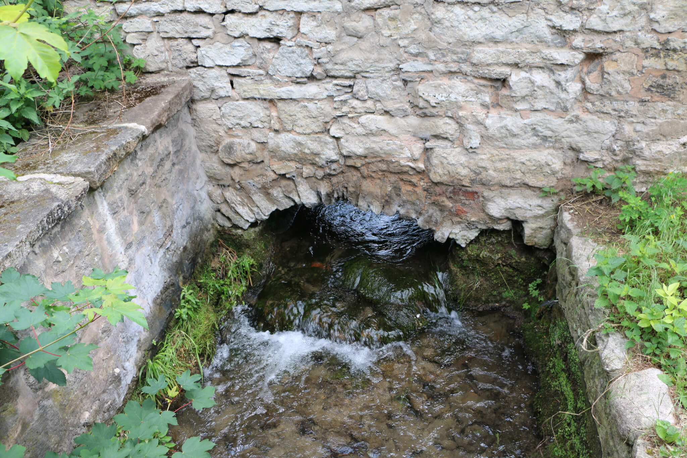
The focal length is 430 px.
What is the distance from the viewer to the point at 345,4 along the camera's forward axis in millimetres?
2762

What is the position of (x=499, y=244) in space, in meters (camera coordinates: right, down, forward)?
(1.23, 0.12, 3.42)

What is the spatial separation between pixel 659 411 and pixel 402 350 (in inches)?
71.0

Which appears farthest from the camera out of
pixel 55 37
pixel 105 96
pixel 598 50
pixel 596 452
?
pixel 105 96

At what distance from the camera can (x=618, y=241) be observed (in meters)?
2.60

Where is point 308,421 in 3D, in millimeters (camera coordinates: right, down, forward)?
(-231, 1261, 2840)

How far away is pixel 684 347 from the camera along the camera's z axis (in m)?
1.95

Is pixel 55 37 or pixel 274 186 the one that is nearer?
pixel 55 37

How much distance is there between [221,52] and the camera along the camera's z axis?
3.06 meters

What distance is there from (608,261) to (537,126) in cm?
104

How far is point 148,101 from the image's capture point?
2957 millimetres

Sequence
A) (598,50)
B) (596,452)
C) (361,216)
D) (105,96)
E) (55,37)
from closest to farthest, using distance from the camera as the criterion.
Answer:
(55,37), (596,452), (598,50), (105,96), (361,216)

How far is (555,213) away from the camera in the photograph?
10.2 ft

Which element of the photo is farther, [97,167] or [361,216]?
[361,216]

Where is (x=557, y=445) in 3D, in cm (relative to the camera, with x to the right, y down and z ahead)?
(119, 120, 241)

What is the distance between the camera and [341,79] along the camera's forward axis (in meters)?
2.99

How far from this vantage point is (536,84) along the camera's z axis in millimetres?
2723

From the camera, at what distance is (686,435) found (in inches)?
66.1

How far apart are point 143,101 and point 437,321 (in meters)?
2.76

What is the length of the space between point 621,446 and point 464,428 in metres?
1.10

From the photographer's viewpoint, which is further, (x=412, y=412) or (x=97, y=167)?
(x=412, y=412)

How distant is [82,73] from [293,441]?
2.89m

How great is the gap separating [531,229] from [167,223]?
2.68 meters
